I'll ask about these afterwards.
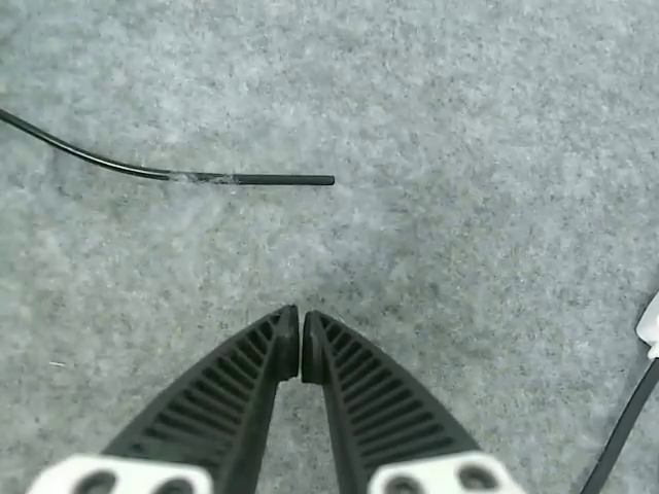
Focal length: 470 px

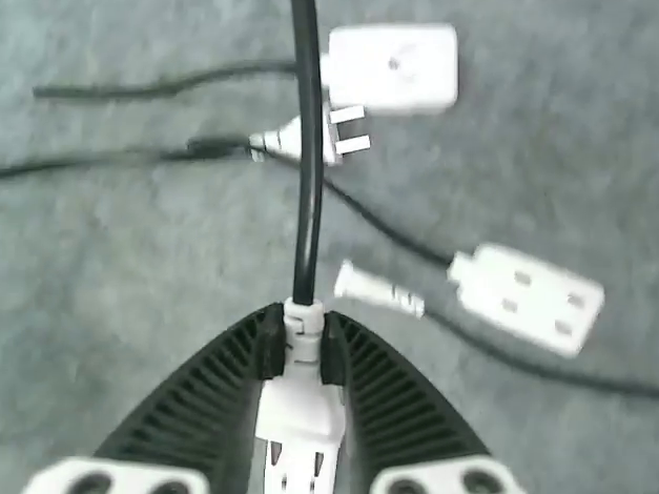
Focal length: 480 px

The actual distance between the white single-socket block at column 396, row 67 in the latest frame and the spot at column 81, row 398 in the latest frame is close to 212 mm.
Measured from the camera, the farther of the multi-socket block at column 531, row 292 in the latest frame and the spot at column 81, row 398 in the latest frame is the spot at column 81, row 398 in the latest frame.
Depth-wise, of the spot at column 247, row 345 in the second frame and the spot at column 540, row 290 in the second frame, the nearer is the spot at column 247, row 345 in the second frame.
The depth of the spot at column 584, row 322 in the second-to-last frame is 203 mm.
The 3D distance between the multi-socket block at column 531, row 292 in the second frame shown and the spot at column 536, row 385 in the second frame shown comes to 49 mm.
